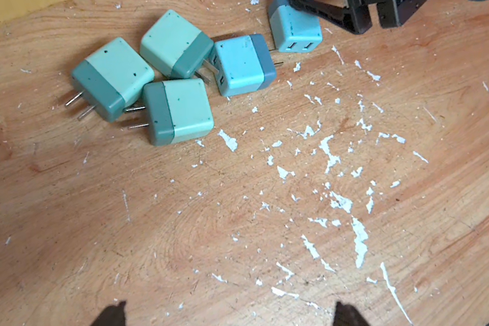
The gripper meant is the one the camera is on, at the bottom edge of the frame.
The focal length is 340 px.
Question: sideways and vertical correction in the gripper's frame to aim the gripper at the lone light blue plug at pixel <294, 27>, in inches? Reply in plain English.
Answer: The alignment correction needed for the lone light blue plug at pixel <294, 27> in the gripper's frame is 2.5 inches right and 0.9 inches up.

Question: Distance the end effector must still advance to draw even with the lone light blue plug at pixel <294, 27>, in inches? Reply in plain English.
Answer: The remaining forward travel before the fingers are even with the lone light blue plug at pixel <294, 27> is 9.9 inches.

